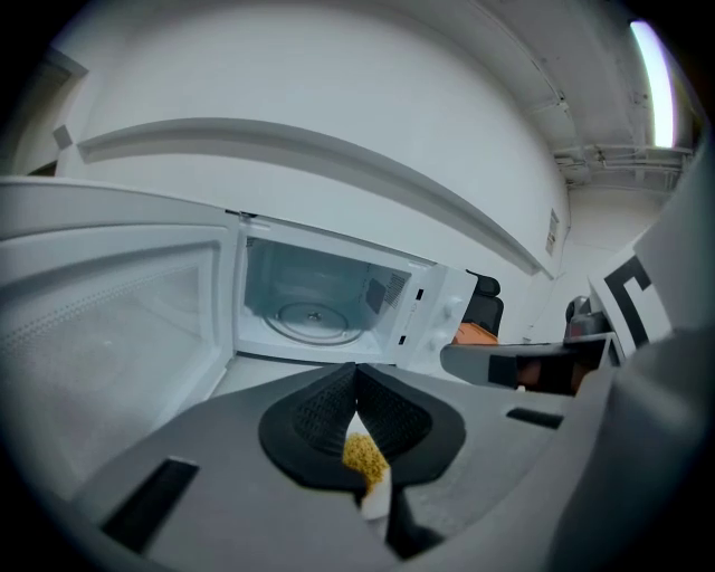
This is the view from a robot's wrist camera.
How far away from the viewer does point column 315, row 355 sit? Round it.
Maybe 30 centimetres.

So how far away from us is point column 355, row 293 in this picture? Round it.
56 centimetres, roughly.

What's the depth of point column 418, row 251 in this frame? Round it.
Estimated at 108 centimetres.

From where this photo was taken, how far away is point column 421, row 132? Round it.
Around 73 centimetres.

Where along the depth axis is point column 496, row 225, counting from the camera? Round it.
I'd estimate 106 centimetres.

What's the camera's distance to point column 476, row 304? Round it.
I'd say 112 centimetres.

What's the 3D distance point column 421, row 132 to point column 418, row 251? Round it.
The distance is about 74 centimetres.

